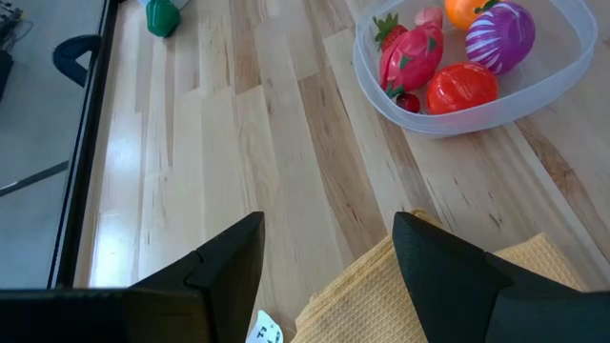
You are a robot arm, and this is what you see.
Someone sees this photo directly on a screen. Which half, right or left, should they look at to find the produce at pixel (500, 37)? -> right
Does the red tomato at pixel (462, 89) fall inside the left half of the frame? -> no
